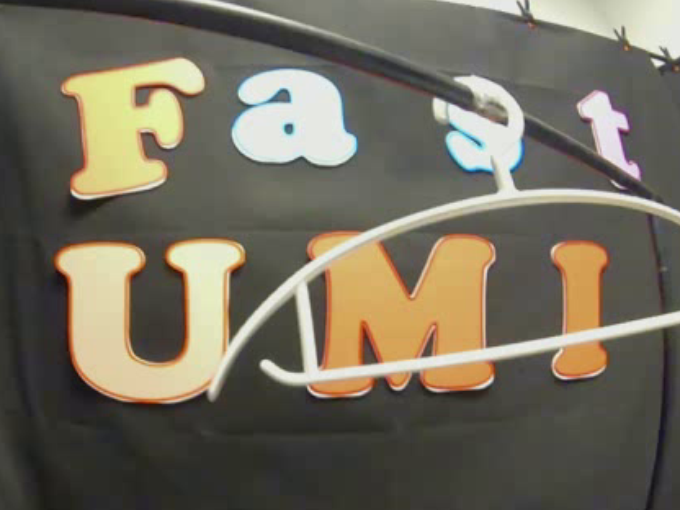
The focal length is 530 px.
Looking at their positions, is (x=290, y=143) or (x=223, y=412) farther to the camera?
(x=290, y=143)

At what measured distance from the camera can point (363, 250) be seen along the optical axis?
0.99m

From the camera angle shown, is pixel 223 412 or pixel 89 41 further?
pixel 89 41

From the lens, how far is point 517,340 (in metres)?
1.00

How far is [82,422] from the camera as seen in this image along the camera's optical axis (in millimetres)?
845

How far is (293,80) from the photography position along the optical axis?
1106mm

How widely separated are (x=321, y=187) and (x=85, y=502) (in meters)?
0.84

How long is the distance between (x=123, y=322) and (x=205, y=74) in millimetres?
649

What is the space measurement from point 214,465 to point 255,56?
0.98 meters

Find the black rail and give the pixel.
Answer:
[84, 2]

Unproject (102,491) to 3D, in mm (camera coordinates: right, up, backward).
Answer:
(-417, -509, -812)

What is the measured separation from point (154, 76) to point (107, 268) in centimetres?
52.1

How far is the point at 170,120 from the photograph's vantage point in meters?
1.04

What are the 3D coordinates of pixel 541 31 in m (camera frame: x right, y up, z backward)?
(0.619, 0.681, -1.254)

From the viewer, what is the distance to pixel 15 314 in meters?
0.88

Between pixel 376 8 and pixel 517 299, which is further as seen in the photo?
pixel 376 8

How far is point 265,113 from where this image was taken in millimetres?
1072

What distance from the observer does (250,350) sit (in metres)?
0.91
